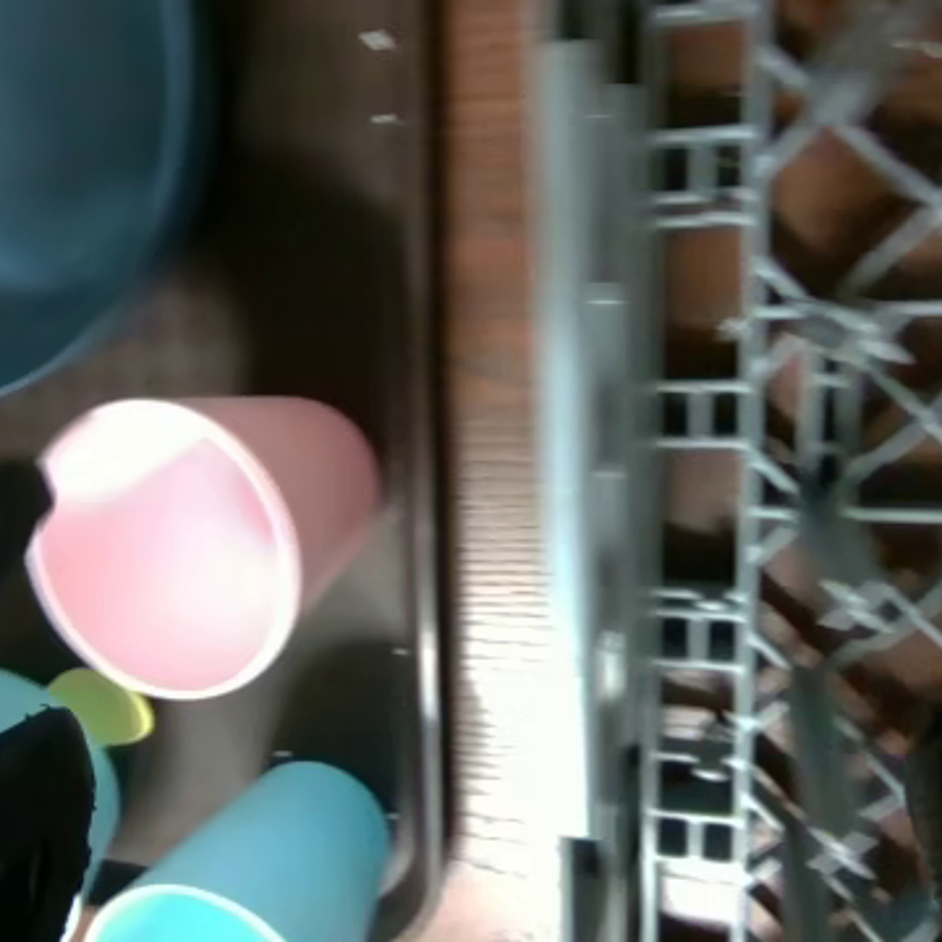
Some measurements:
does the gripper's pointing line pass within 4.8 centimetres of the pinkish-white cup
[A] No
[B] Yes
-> [A] No
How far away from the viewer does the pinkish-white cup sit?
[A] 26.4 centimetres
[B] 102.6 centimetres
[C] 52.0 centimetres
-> [A] 26.4 centimetres
